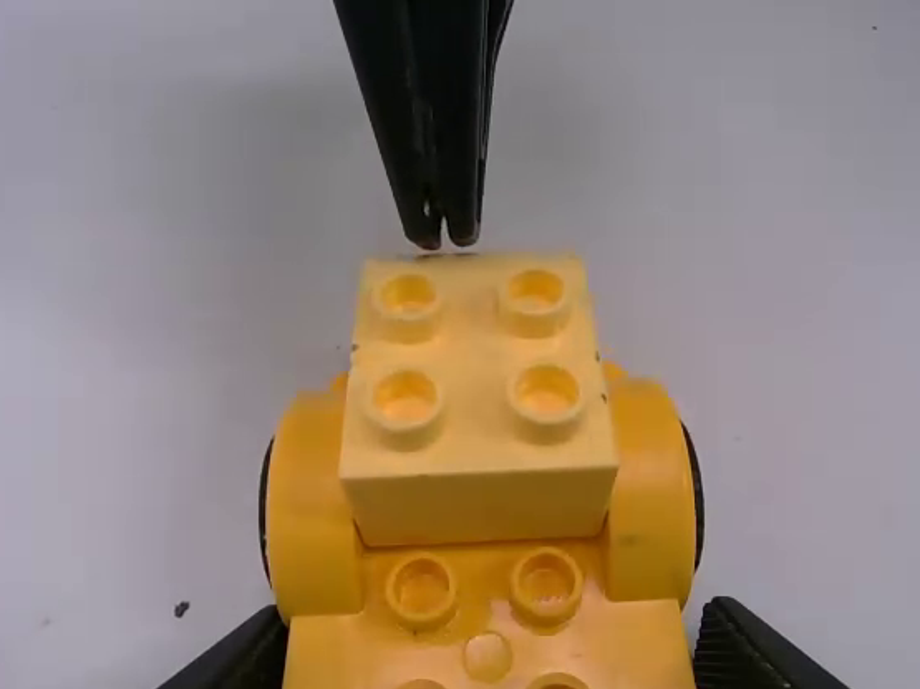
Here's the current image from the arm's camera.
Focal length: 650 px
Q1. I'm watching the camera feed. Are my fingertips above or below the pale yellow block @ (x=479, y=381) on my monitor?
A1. below

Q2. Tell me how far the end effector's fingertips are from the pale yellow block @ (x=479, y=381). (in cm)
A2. 4.0 centimetres

